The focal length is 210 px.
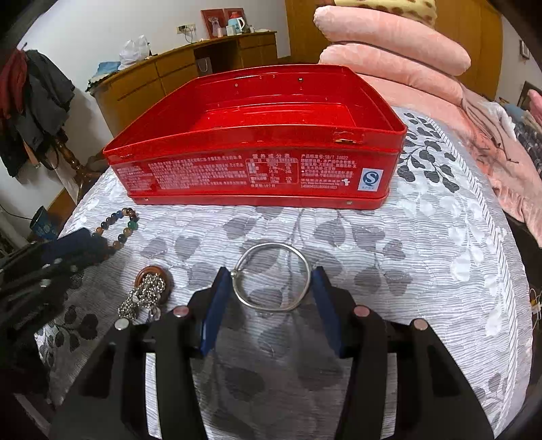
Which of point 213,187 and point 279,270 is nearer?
point 279,270

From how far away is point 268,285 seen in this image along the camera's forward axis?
12.2cm

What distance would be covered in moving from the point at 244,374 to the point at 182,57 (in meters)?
1.859

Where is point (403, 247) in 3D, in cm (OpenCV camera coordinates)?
(9.3, 1.8, 12.5)

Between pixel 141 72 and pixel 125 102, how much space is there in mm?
246

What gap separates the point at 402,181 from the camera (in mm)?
165

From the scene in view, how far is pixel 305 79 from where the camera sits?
0.841 feet

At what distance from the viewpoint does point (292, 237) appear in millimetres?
142

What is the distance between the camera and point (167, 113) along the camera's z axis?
0.222 metres

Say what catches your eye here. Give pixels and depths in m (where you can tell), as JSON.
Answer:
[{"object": "silver bangle", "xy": [271, 245]}, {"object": "silver chain", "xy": [149, 285]}, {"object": "tin", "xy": [257, 169], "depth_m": 0.133}]

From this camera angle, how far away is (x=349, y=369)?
0.279 feet

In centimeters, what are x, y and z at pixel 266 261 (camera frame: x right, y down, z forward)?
(-0.4, 2.6, 13.2)

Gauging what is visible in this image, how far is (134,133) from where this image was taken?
0.173 m

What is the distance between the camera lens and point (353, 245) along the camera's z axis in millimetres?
132

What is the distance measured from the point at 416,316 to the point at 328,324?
7.0 centimetres

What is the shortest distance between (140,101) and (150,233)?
58.78 inches

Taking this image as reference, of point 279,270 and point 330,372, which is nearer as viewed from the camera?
point 330,372

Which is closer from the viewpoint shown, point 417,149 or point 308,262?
point 308,262
